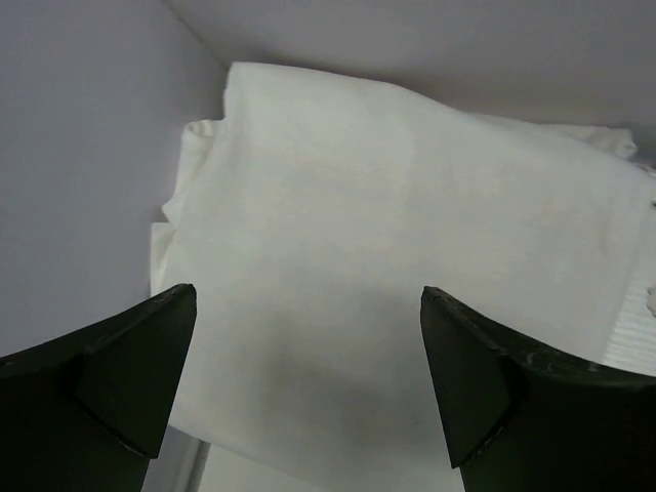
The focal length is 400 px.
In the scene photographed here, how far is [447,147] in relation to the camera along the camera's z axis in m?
0.23

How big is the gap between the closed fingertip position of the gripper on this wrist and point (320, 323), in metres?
0.11

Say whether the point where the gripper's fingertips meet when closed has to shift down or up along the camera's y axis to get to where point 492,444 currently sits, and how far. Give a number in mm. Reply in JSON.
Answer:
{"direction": "down", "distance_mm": 25}

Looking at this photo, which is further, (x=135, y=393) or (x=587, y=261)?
(x=587, y=261)

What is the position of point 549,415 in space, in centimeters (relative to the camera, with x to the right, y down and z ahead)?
(3.7, 2.7, 6.4)

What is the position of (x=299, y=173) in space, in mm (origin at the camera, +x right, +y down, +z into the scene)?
(-13, -48, 256)

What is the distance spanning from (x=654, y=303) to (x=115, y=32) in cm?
34.9

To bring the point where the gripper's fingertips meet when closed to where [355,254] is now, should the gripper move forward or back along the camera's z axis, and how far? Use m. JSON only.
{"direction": "forward", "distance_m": 0.100}

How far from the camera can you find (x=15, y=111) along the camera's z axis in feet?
0.61

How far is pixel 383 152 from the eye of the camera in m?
0.24

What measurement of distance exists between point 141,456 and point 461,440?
0.09m

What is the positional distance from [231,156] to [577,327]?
22.8cm

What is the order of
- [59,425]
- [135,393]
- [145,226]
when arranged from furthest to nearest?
[145,226], [135,393], [59,425]

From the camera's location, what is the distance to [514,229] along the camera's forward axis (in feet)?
0.75

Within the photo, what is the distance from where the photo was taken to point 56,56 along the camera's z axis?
7.80 inches

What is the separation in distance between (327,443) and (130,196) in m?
0.20

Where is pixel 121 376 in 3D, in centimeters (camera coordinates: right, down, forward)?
(-4.8, 3.1, 9.7)

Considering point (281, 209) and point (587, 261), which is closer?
point (587, 261)

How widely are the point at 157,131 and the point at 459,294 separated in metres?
0.22

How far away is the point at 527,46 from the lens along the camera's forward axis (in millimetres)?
188

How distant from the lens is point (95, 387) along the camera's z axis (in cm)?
8.6

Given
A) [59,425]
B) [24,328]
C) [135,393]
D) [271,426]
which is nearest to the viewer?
[59,425]

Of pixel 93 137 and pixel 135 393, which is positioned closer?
pixel 135 393

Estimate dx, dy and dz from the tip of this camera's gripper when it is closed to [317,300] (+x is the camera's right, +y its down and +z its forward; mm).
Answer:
(3, 15, 104)

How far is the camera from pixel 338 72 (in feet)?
0.86

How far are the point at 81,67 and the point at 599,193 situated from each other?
0.924ft

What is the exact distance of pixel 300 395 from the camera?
0.812ft
